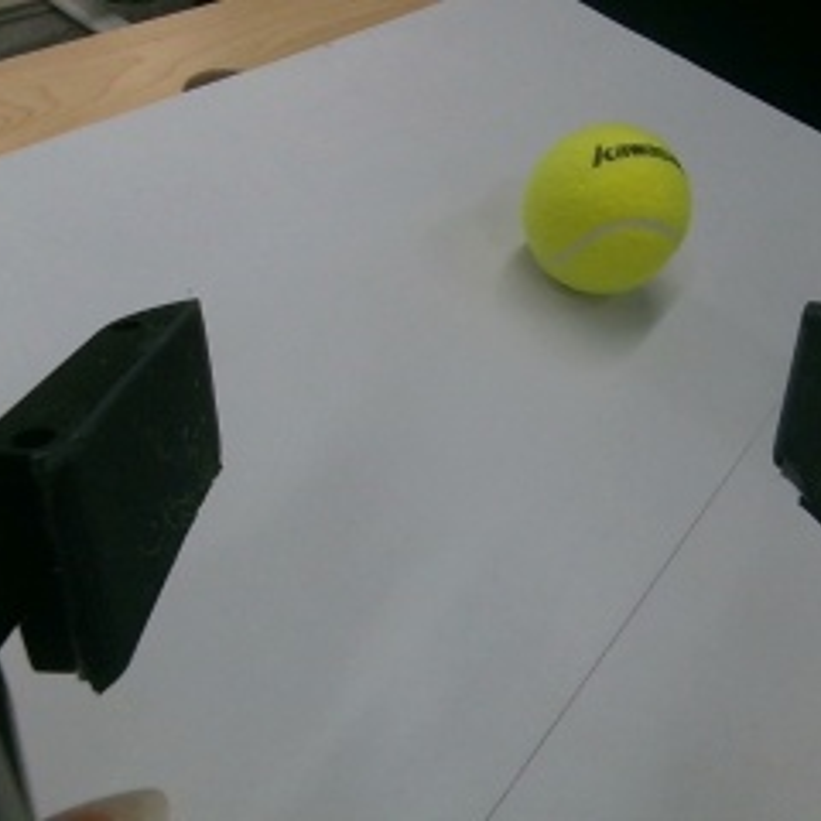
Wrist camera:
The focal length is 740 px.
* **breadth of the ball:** 2.5 inches
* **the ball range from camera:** 10.7 inches
